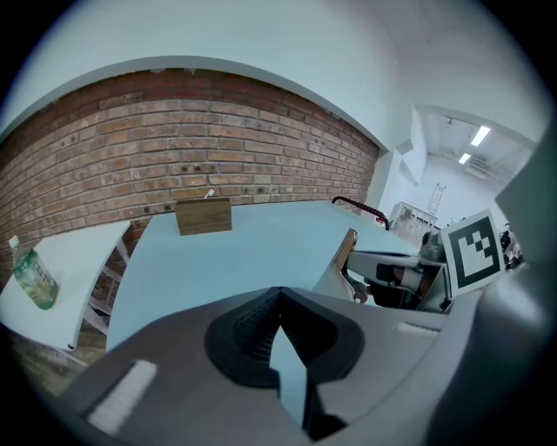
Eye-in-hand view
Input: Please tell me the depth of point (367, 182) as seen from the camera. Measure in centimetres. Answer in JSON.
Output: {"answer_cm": 134.9}
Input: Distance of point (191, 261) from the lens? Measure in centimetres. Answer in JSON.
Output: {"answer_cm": 31.0}
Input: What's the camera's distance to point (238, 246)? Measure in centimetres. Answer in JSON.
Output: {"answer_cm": 39.7}
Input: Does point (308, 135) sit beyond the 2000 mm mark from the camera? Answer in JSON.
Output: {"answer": false}
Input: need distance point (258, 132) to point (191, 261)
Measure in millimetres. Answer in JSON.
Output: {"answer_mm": 637}
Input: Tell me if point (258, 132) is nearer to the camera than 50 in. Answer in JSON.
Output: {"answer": true}
